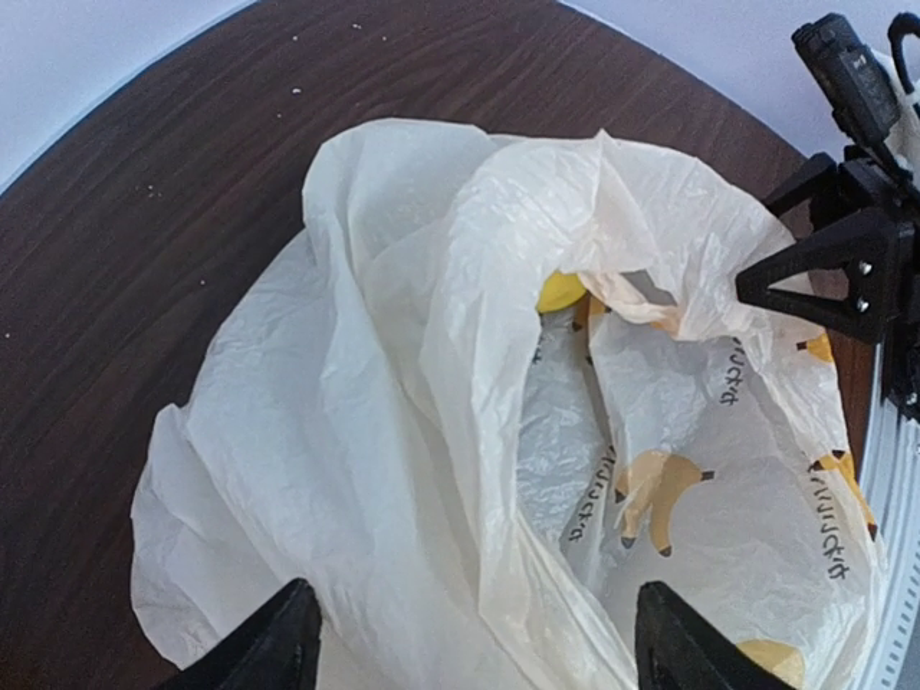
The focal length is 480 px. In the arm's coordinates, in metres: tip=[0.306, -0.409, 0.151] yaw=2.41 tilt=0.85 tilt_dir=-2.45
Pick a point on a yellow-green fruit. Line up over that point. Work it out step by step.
Yellow-green fruit: at (564, 288)
Going straight down, the gripper lands at: (431, 580)
Offset right in the picture ~ 0.062 m
Offset up in the picture ~ 0.146 m
Picture right, in the arm's axes = (cos(yaw), sin(yaw)) = (cos(2.41), sin(2.41)) = (-0.744, 0.668)
Picture up, in the arm's axes = (-sin(yaw), cos(yaw)) = (-0.668, -0.744)
Move = offset right * picture right + offset up * picture up = 0.062 * (-0.744, 0.668) + 0.146 * (-0.668, -0.744) = (-0.144, -0.067) m
New position = tip + move = (0.306, -0.409) + (-0.144, -0.067) = (0.162, -0.476) m
Length of the move = sqrt((-0.144)**2 + (-0.067)**2) = 0.159 m
Lined up to begin with (within 0.02 m)? 0.159 >= 0.02, so no
